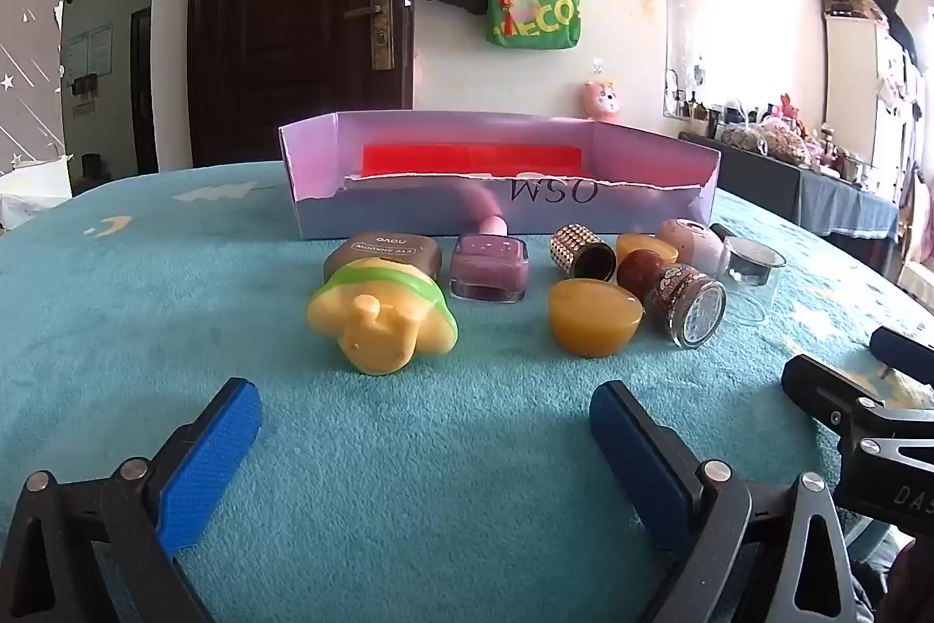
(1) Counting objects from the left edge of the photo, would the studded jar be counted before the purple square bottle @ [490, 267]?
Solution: No
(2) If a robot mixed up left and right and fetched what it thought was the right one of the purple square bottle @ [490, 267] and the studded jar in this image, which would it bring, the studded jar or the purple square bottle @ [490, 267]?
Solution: The purple square bottle
